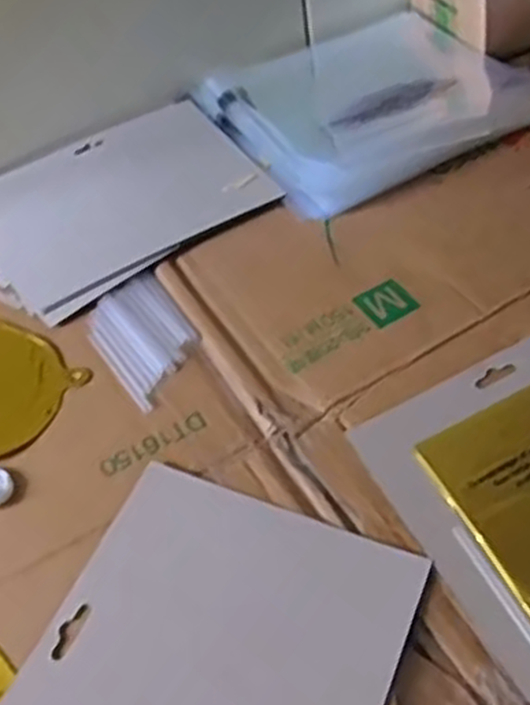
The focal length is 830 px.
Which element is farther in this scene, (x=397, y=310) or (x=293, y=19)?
(x=293, y=19)

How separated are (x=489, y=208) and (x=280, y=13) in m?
0.300

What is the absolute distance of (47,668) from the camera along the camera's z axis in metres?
0.416

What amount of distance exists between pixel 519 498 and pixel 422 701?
111mm

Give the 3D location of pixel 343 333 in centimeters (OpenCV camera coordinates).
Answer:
(5.1, -1.3, 53.1)

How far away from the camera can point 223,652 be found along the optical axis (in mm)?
407

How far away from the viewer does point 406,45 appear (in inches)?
31.50

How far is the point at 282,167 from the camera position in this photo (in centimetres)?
63.0

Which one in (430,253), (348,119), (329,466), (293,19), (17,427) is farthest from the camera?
(293,19)

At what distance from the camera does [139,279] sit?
58.4 cm

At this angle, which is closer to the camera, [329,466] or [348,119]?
[329,466]

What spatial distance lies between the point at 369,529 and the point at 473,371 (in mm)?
122

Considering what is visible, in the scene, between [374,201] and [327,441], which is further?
[374,201]

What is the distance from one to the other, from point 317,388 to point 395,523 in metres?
0.099

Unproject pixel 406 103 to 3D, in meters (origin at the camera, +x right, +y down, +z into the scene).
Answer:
(0.118, -0.209, 0.671)

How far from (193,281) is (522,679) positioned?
327 millimetres

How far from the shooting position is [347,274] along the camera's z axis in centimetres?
56.6

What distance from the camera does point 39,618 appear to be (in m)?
0.437

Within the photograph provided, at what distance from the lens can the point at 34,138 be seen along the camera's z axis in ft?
2.574

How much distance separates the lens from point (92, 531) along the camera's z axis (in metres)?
0.466

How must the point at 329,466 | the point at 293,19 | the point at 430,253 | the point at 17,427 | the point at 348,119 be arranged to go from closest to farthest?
1. the point at 329,466
2. the point at 17,427
3. the point at 430,253
4. the point at 348,119
5. the point at 293,19

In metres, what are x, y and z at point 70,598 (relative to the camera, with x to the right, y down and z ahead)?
(-0.097, 0.124, 0.440)

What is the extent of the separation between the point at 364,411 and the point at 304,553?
95 millimetres
